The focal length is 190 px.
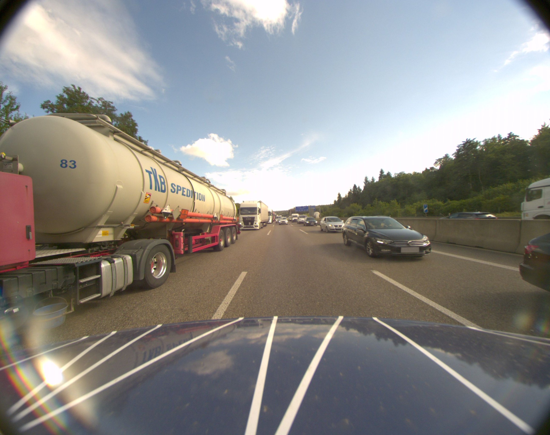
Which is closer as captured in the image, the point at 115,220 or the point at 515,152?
the point at 115,220

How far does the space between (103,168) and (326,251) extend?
807 centimetres

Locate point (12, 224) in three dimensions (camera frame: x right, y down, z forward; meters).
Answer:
(-3.15, 0.06, 2.31)

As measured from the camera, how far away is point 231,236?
11313 mm

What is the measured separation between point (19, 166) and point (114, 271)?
6.87 ft

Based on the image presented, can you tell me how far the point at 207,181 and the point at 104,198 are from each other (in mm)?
6685

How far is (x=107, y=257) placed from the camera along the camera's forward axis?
4082 millimetres

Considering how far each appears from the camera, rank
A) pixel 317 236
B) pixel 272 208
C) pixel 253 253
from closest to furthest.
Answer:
pixel 253 253
pixel 317 236
pixel 272 208

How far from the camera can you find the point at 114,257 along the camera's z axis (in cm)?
403

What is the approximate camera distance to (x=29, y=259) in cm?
250

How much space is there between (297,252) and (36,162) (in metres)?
7.96

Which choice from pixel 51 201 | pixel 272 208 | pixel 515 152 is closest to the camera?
pixel 51 201

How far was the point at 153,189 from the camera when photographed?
4.66 m

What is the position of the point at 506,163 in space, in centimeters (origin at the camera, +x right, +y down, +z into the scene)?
(7106, -1741, 5952)

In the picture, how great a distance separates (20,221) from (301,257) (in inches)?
279

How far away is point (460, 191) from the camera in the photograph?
212ft

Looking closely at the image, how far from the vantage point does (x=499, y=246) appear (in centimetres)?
726

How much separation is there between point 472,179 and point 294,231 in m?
78.9

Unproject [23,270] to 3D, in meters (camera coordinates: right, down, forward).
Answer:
(-3.13, 0.63, 2.40)

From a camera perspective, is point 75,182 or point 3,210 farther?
point 75,182

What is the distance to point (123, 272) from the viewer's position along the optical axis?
11.7 ft

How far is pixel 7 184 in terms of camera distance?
285 centimetres

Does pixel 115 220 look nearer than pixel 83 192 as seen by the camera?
No
